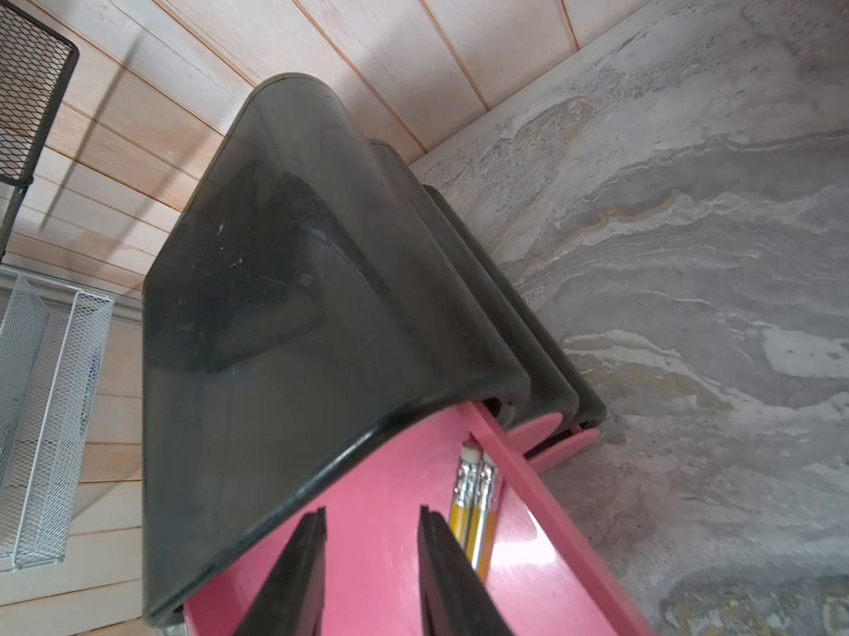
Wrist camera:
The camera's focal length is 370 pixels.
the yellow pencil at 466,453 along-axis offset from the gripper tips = 3.8 cm
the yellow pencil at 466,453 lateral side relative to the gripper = Right
